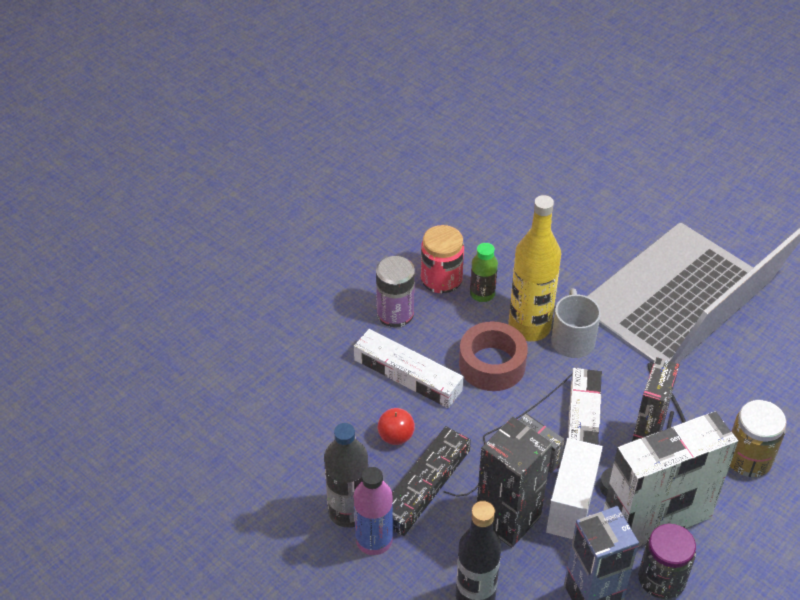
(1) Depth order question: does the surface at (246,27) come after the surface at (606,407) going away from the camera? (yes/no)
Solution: Yes
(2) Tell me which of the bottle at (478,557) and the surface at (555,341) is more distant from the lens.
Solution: surface at (555,341)
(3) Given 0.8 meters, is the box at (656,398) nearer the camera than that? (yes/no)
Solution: No
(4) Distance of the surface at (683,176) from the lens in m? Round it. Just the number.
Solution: 2.5
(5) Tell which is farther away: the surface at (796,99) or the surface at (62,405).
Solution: surface at (796,99)
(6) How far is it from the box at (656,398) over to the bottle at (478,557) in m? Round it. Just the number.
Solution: 0.4
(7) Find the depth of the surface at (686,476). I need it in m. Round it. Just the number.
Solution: 1.8
